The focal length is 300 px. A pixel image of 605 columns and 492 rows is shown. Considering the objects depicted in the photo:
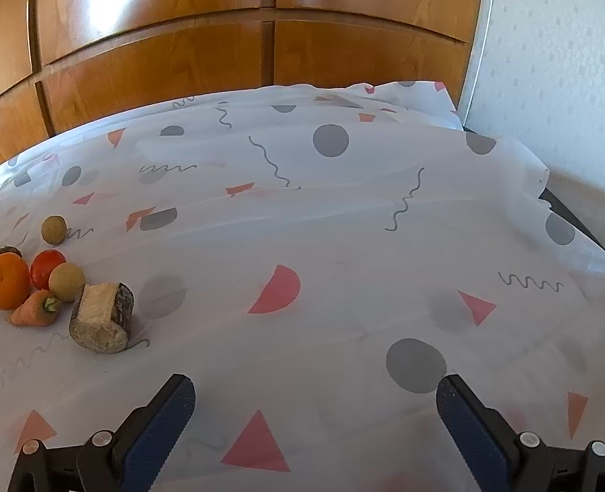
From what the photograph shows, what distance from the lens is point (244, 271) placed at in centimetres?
16.7

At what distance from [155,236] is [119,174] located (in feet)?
0.477

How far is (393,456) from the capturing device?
0.090 m

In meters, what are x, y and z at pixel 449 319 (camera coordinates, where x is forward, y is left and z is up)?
(0.145, -0.082, -0.039)

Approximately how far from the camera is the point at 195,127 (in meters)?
0.309

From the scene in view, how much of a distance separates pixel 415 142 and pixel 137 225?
23.5 centimetres

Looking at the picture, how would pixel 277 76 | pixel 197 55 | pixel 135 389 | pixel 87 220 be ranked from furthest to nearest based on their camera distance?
pixel 277 76 → pixel 197 55 → pixel 87 220 → pixel 135 389

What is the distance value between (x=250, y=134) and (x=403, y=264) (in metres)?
0.181

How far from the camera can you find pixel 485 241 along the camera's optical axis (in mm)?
201

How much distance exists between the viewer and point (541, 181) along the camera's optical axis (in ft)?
0.741

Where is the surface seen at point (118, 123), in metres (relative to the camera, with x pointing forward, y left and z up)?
(0.363, 0.282, 0.200)

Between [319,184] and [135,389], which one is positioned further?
[319,184]

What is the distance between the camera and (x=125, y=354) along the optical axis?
0.122 meters

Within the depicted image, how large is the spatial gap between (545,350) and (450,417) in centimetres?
10.4

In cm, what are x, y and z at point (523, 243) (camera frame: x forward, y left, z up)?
(20.5, -19.1, 1.0)

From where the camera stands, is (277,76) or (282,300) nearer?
(282,300)

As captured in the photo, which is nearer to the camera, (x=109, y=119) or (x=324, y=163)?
(x=324, y=163)

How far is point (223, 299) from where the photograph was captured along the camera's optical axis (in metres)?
0.152

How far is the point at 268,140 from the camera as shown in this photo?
0.258 meters

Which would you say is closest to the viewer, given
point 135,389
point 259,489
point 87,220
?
point 259,489

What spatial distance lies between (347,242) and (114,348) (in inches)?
5.92

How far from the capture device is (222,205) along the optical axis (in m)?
0.216

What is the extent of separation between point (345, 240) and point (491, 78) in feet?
1.695
